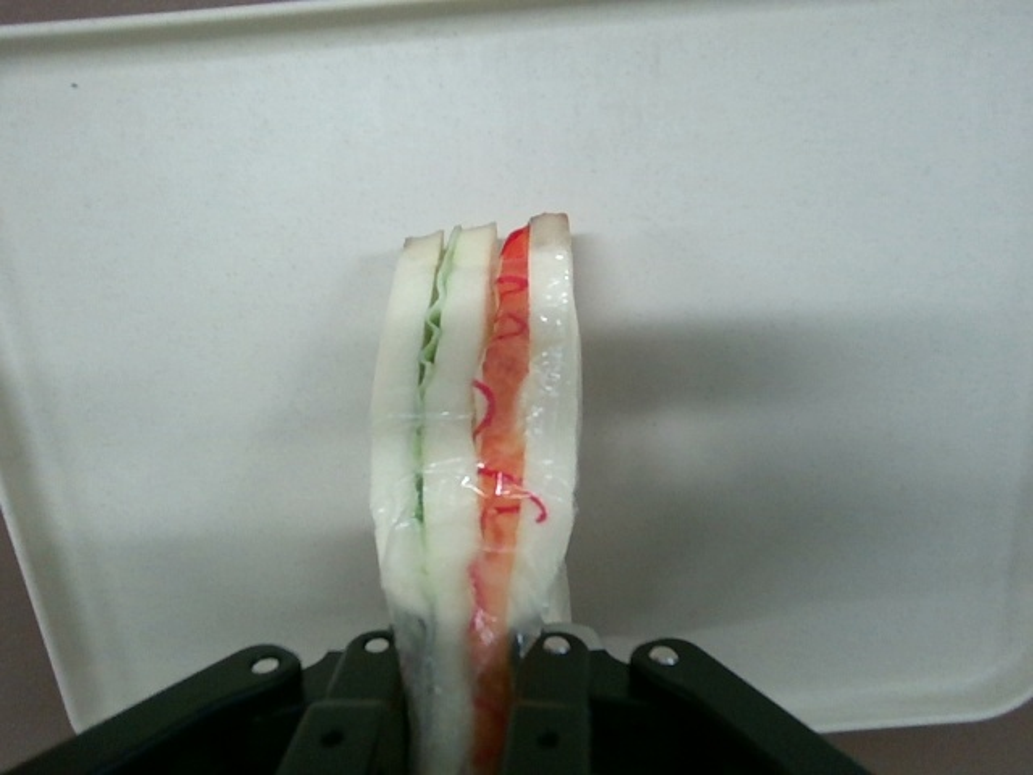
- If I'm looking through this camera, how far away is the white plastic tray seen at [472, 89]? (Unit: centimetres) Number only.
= 19.2
